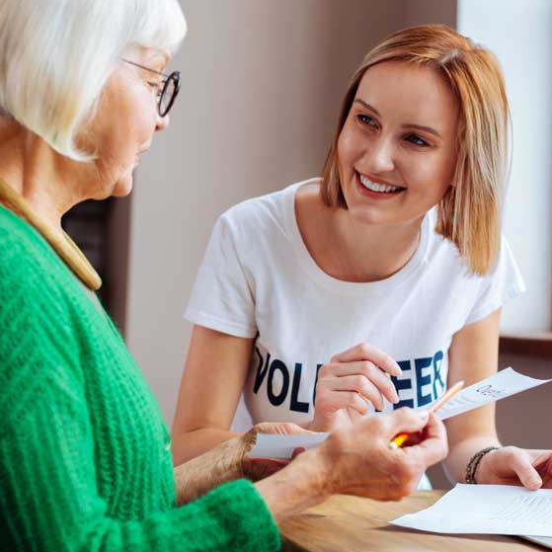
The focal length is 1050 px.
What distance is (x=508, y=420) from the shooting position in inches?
99.7

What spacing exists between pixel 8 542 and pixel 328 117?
2298 millimetres

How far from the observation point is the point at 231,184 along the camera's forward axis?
288 cm

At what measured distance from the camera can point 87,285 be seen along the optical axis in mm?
1062

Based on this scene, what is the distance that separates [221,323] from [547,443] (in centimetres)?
108

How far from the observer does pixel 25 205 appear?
3.18ft

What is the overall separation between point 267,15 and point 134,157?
195 centimetres

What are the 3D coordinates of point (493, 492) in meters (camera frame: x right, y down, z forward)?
(0.26, 0.26, 1.26)

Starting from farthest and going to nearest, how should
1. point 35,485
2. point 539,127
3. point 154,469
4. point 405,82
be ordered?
point 539,127, point 405,82, point 154,469, point 35,485

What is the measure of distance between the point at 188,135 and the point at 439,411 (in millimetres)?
1840

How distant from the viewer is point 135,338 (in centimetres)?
280

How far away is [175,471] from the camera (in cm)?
128

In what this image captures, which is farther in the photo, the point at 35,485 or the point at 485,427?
the point at 485,427

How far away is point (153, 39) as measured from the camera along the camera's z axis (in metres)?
1.01

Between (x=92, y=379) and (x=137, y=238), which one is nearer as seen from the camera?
(x=92, y=379)

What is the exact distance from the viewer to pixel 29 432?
815 millimetres

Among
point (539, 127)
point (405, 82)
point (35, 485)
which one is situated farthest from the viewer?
point (539, 127)

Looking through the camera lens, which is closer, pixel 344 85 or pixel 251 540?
pixel 251 540

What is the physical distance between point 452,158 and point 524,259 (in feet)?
3.60

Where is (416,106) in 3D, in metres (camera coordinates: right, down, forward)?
(0.22, -0.27, 1.64)

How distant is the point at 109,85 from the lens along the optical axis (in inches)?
39.1

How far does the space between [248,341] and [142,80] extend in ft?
2.46

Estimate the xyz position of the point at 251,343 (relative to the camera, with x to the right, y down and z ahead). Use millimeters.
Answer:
(-40, 110, 1719)
